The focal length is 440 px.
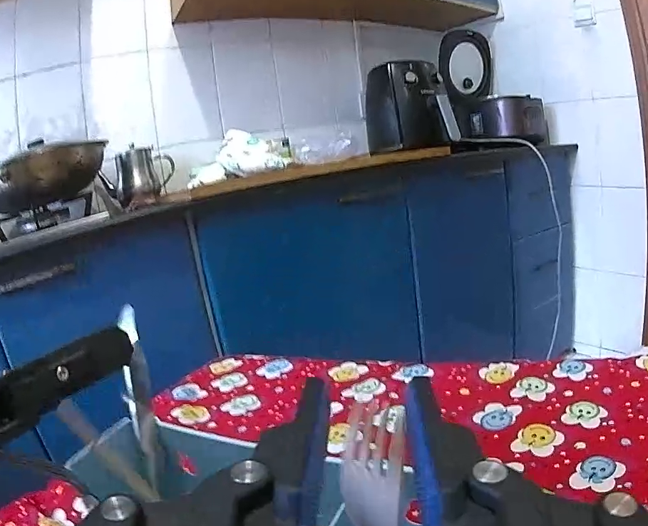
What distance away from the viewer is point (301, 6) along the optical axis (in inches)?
46.14

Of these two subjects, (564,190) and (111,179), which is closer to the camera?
(111,179)

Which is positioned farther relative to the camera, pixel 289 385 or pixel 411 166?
pixel 411 166

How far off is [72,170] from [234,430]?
657 millimetres

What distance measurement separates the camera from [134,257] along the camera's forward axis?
2.204ft

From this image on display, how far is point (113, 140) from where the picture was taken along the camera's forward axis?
3.493 ft

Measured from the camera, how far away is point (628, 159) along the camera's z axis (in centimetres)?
111.1

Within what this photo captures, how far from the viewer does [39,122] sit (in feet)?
3.123

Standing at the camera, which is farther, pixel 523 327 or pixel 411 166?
pixel 523 327

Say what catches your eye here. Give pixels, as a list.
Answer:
- fork (374,487)

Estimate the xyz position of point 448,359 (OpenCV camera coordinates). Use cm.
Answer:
(31.9, 25.0, 108.0)

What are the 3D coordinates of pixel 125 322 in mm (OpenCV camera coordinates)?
(-107, 31, 218)

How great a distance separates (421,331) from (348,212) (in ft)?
1.161

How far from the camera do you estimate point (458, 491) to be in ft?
0.234

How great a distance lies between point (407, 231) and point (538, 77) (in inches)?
35.03

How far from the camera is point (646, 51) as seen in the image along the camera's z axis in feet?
3.034

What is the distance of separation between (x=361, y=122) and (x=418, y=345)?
814 mm

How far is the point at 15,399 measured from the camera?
0.334 feet
